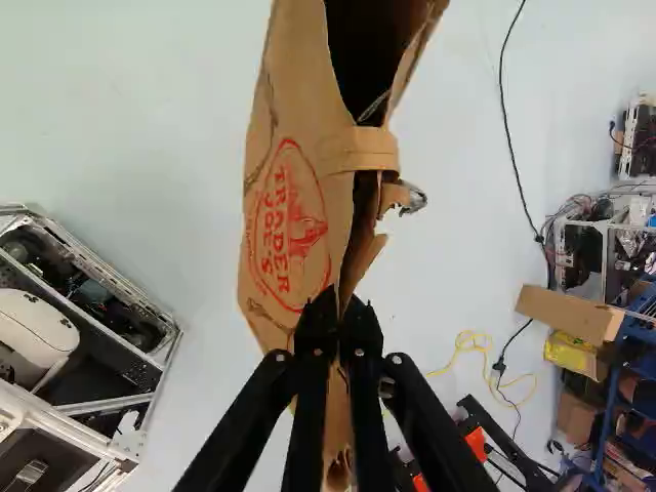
Q1. Range to pixel column 580, row 13 in inches?
A1. 52.0 in.

Q2. In this picture, how far from the camera is pixel column 193, row 325 in inches?
A2. 36.1 in.

Q3. Work out how far pixel column 63, row 275 is from the camera's viewpoint. Use inches.
A3. 26.1 in.

Q4. From the camera, how far is pixel column 153, row 39 in inches?
A4. 27.8 in.

Q5. Identify whichever of pixel column 580, row 78 and pixel column 114, row 394 lies farther from the camera.
A5. Pixel column 580, row 78.

Q6. distance from pixel column 575, row 35 to pixel column 63, row 275 in inches?
A6. 102.9 in.

Q7. What is the depth value of pixel column 575, row 35 in inches?
A7. 52.6 in.

Q8. Q: distance between pixel column 114, row 394 and pixel column 153, row 39 in inches?
A8. 38.1 in.

